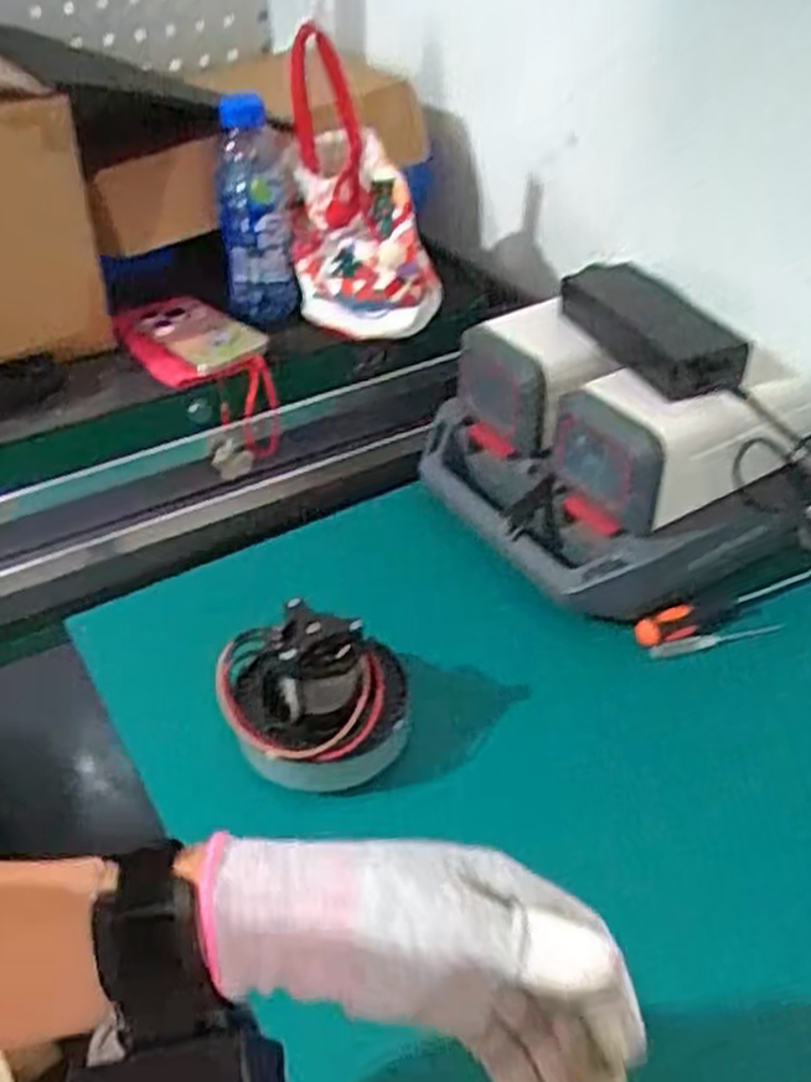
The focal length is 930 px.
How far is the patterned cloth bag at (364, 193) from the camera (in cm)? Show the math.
Opposite edges: (313, 21), (367, 341)
True span ≈ 31.7 cm
Span in pixels = √((367 - 313)² + (341 - 21)²) = 325 px
Distance from the camera = focal length · true span / span in pixels = 930 · 31.7 / 325 = 90.7 cm
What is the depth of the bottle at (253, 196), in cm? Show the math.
Opposite edges: (242, 92), (267, 328)
True span ≈ 22.9 cm
Span in pixels = √((267 - 242)² + (328 - 92)²) = 237 px
Distance from the camera = focal length · true span / span in pixels = 930 · 22.9 / 237 = 89.9 cm
